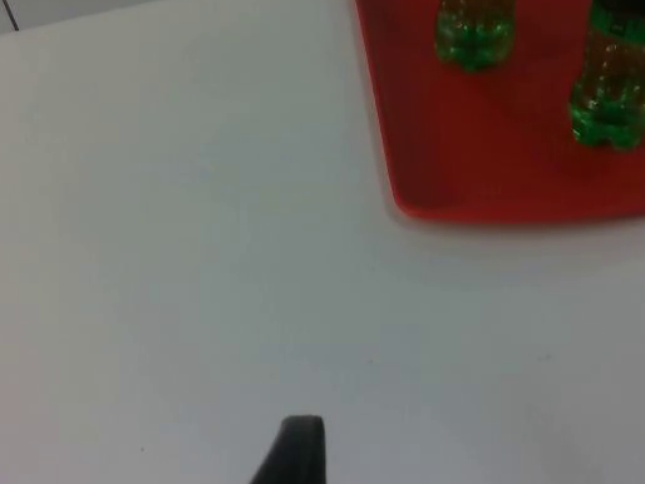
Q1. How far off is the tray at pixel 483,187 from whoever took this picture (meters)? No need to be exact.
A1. 0.54 meters

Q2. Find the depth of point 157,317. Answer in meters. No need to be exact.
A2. 0.49 meters

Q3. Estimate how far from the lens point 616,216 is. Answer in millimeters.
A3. 510 millimeters

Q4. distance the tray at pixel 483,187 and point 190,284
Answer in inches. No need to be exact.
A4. 8 inches

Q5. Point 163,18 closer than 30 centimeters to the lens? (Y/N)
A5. N

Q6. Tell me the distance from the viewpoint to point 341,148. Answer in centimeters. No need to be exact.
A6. 58 centimeters

